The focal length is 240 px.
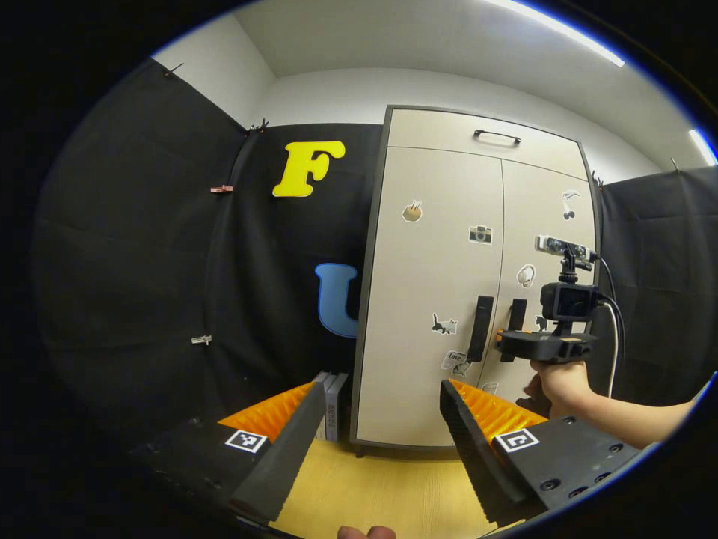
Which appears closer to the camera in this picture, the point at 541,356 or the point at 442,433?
the point at 541,356

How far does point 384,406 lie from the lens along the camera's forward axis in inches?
18.42

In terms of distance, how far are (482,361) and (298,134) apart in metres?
1.172

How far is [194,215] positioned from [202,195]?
0.097 m

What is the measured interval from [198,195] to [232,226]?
0.222m

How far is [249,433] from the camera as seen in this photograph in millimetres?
72

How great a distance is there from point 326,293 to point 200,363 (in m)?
0.656

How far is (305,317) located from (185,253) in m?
0.548

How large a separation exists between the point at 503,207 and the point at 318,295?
70.5 cm

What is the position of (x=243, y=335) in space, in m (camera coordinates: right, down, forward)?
(-0.506, 0.319, 0.917)

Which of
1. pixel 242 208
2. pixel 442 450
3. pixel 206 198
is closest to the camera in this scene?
pixel 442 450

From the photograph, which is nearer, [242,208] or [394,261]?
[394,261]

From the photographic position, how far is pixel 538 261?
40.3 cm

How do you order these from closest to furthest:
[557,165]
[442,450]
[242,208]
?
[557,165]
[442,450]
[242,208]

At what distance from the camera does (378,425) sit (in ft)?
1.546

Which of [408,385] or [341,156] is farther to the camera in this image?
[341,156]

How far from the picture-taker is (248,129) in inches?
36.54

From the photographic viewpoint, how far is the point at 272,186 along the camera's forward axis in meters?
0.907

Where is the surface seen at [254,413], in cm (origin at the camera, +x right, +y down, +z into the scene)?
(-5.7, 8.4, 9.5)

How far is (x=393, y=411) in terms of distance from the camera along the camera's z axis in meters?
0.466

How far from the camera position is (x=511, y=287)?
0.418 metres

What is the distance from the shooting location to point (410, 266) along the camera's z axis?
1.499 feet

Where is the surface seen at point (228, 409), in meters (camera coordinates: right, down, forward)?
(-0.671, 0.773, 0.860)
